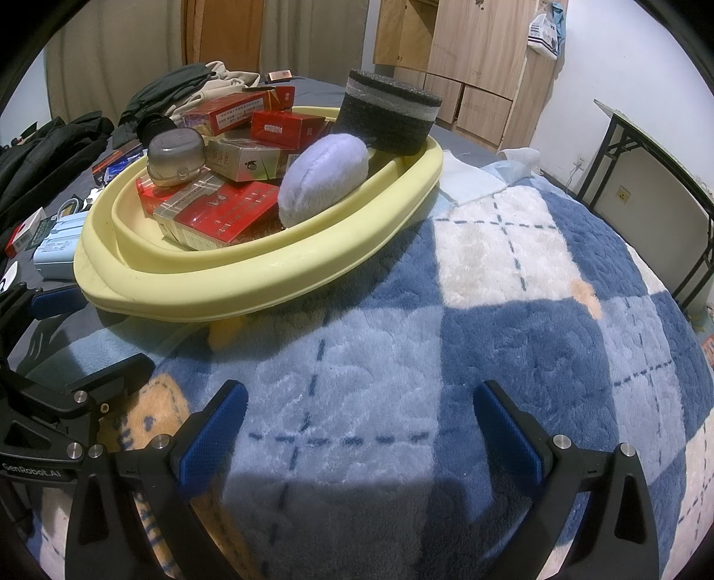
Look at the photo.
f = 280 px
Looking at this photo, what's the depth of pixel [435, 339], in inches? 4.8 inches
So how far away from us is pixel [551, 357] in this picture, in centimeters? 11.5 centimeters
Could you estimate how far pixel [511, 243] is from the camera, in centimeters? 15.7 centimeters
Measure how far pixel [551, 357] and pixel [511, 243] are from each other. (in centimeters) 8.0 centimeters
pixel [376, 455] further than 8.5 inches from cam no
